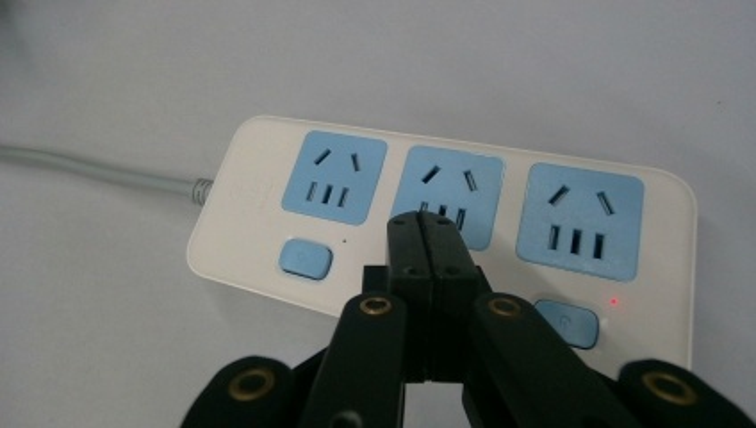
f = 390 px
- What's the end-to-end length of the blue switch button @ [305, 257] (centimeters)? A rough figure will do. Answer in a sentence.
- Tip to tip, the blue switch button @ [305, 257] measures about 2cm.
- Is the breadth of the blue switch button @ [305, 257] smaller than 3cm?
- yes
